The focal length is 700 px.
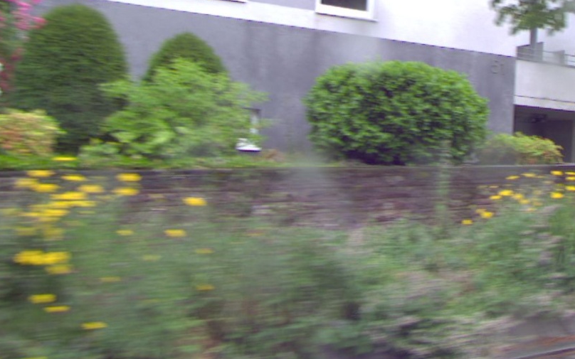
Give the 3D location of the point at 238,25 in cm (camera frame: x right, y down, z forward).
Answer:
(-89, -281, 1334)

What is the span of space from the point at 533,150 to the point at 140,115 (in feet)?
20.4

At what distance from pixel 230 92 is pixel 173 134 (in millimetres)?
1518

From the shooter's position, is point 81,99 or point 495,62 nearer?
point 81,99

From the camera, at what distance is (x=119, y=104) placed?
32.6 ft

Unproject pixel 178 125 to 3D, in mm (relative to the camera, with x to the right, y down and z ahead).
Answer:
(-1308, -649, 8844)

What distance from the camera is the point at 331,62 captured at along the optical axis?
11.5 m

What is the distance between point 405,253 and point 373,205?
132 inches

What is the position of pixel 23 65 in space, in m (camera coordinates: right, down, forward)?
(-3.34, -1.41, 9.46)

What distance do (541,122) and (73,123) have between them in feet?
48.9

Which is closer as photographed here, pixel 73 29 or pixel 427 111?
pixel 73 29

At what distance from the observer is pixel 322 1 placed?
46.1 ft

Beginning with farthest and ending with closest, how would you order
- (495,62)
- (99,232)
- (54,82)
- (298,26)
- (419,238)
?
(495,62)
(298,26)
(54,82)
(419,238)
(99,232)

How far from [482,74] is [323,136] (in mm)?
6009

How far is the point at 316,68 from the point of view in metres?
13.9

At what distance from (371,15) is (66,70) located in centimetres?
696

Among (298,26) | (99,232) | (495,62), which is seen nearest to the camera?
(99,232)

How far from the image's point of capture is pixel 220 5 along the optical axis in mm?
13166

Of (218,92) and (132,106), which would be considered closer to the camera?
(132,106)

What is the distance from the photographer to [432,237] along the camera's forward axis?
5.85 metres

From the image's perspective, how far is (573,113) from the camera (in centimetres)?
1878

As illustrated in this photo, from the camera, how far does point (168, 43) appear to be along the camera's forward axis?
1126 cm

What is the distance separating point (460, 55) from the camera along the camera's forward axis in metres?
15.1
